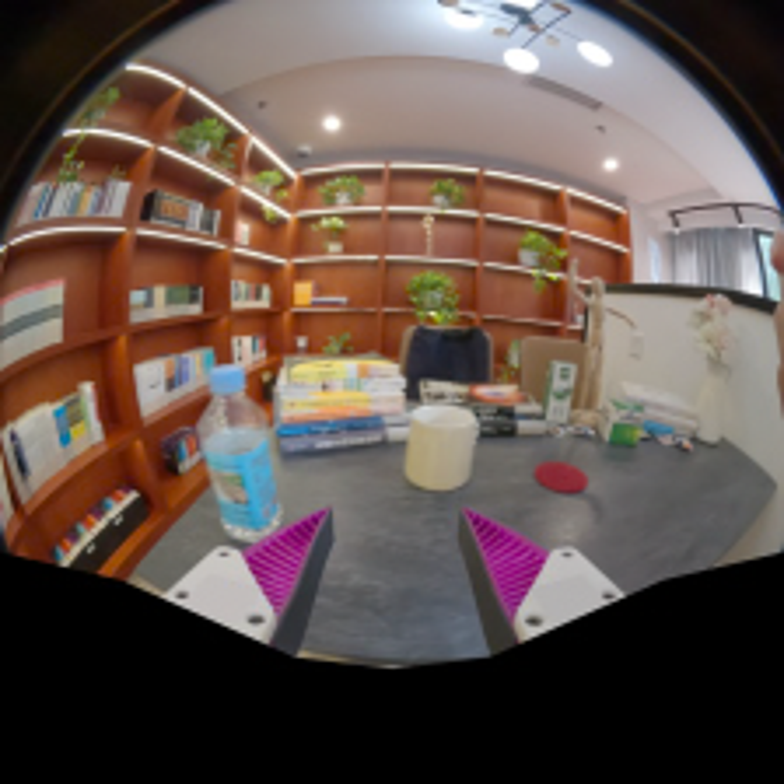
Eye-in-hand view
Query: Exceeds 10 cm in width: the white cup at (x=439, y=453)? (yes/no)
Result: No
